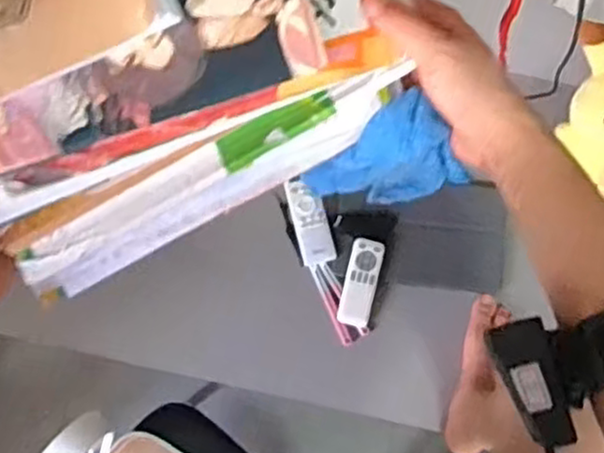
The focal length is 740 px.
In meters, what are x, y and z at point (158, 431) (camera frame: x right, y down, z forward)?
(-0.275, 0.393, 1.425)

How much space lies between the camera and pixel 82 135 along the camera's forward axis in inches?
16.69

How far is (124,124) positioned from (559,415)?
28.8cm

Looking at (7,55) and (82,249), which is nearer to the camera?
(7,55)

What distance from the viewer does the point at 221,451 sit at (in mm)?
1439

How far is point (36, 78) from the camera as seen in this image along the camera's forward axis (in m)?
0.421

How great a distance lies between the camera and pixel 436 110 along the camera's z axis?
0.436 metres

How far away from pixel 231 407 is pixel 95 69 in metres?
1.564

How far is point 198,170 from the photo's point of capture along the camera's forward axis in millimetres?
457

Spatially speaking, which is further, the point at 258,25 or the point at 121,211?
the point at 121,211

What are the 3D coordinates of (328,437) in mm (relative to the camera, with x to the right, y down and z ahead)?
(67, 536, 1880)

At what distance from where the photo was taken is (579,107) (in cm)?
105.4

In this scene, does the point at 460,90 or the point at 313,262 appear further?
the point at 313,262

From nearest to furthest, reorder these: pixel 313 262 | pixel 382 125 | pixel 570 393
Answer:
pixel 570 393, pixel 382 125, pixel 313 262

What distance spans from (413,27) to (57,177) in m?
0.228

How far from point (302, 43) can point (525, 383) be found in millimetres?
220

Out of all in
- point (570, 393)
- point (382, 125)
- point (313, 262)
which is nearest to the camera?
point (570, 393)

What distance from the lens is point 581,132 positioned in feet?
3.478

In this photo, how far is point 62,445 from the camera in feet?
4.060

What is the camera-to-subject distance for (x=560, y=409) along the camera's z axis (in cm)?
39.4

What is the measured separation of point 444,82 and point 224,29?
4.99 inches

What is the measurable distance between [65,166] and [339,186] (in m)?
0.185

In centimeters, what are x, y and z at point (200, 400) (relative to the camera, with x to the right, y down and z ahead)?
(-25.6, 43.9, 187.6)
